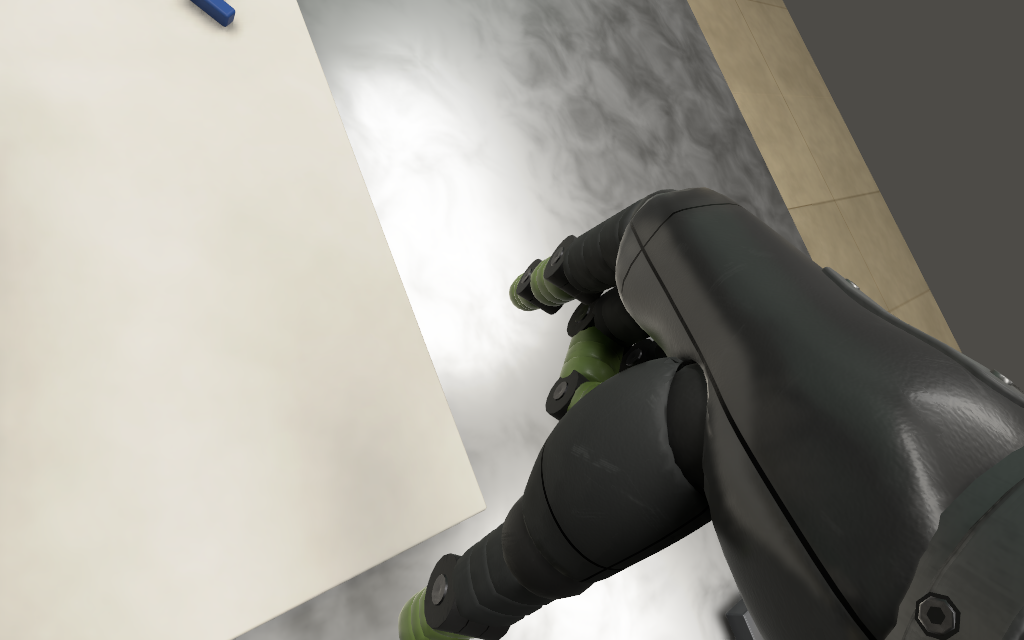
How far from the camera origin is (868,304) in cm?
9.4

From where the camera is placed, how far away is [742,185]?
0.730 m

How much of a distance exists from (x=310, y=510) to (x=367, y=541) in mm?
36

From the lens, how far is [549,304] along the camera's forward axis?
0.656ft

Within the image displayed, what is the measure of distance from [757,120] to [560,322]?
2768 millimetres

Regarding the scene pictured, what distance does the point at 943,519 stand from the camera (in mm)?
63

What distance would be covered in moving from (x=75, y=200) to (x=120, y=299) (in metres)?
0.056

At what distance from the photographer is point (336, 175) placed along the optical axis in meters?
0.396

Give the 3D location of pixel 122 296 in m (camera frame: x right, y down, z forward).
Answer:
(-0.195, -0.012, 0.303)

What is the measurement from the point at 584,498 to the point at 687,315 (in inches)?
1.42

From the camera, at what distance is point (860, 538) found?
67 mm

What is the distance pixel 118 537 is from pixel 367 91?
339 millimetres

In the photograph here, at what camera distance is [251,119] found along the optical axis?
37.6 cm

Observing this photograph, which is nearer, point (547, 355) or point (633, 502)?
point (633, 502)

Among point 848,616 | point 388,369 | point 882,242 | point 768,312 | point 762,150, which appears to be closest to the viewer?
point 848,616

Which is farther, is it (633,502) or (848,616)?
(633,502)

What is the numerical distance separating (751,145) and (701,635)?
0.585 meters

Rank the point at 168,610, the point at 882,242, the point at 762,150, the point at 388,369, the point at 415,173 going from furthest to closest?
the point at 882,242 > the point at 762,150 > the point at 415,173 > the point at 388,369 > the point at 168,610

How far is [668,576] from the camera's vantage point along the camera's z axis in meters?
0.463

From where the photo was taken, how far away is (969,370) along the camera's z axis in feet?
0.251

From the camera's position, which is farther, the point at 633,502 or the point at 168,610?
the point at 168,610

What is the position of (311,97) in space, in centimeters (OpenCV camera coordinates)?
(-13.4, -14.9, 40.6)

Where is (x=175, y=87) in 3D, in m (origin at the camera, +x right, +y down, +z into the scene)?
(-0.198, -0.137, 0.356)
